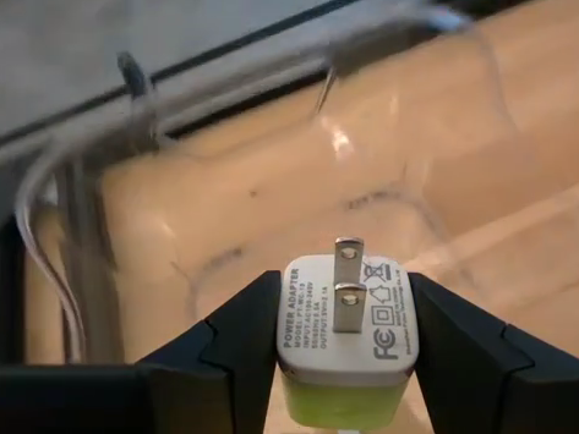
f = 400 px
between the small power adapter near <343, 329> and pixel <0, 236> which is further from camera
Pixel <0, 236>, by depth.
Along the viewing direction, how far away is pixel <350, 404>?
Somewhere near 8.8 centimeters.
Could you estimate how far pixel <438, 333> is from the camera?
Around 7.9 centimeters.
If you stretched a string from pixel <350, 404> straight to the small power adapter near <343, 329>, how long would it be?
I get 1.8 centimeters.
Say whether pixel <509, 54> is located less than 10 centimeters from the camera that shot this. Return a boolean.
false
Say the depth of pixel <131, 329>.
Estimated at 22.3 centimeters.
